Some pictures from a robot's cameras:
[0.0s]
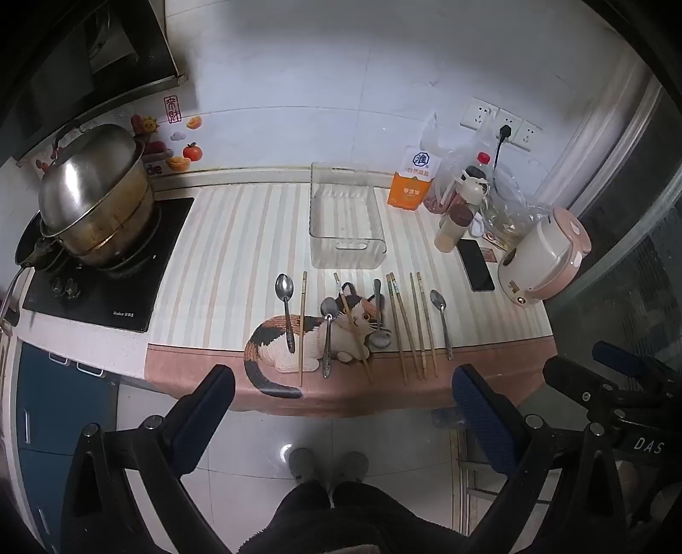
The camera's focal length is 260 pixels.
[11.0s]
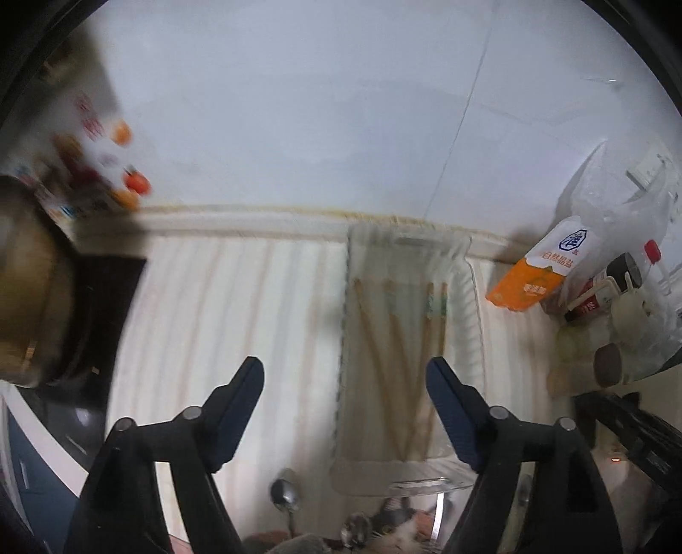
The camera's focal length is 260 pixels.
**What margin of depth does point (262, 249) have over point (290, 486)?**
I'd say 13.8cm.

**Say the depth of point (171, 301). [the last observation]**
The camera is 33.5cm from point (171, 301).

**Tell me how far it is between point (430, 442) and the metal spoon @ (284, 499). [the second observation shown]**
Looks like 18.9cm.

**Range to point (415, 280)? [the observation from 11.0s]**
It's about 35.8cm away.

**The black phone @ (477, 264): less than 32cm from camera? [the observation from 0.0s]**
nope

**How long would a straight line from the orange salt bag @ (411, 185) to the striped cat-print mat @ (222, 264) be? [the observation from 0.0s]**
Close to 50.3cm.

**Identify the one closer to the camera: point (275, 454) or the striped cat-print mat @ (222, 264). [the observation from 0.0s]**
The closer one is the striped cat-print mat @ (222, 264).

